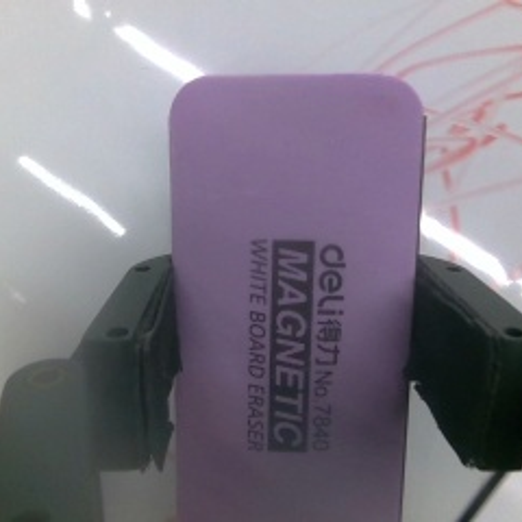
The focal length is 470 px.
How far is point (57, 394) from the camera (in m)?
0.061
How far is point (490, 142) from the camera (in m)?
0.130
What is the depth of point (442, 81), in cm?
13.1
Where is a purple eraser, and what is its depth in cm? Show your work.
Pixel: (296, 146)
Endpoints: (177, 297), (412, 297)
Size in pixels = 412 - 177 = 235 px
Real size ≈ 4.3 cm
Depth = focal length * real size / size in pixels = 470 * 4.3 / 235 = 8.6 cm
